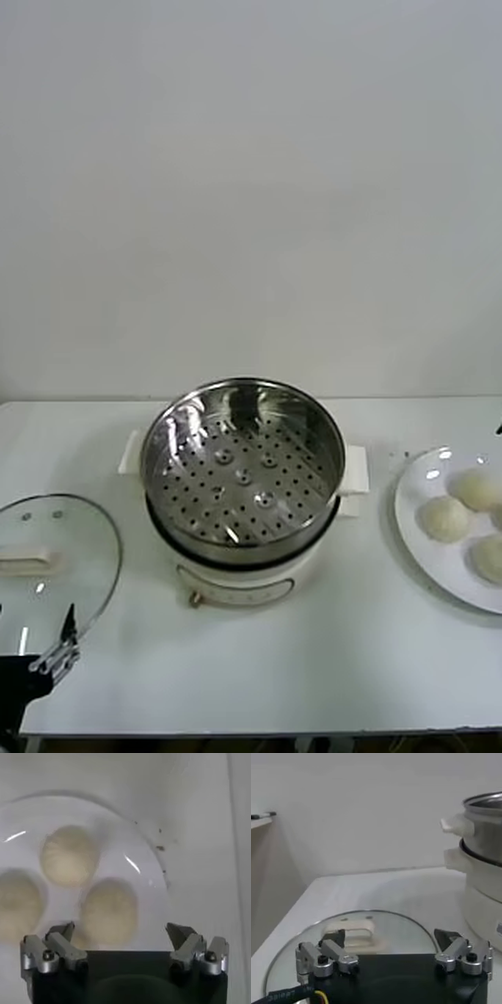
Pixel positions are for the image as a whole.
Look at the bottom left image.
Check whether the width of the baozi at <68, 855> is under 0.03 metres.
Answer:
No.
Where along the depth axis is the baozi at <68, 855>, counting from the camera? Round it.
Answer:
0.33 metres.
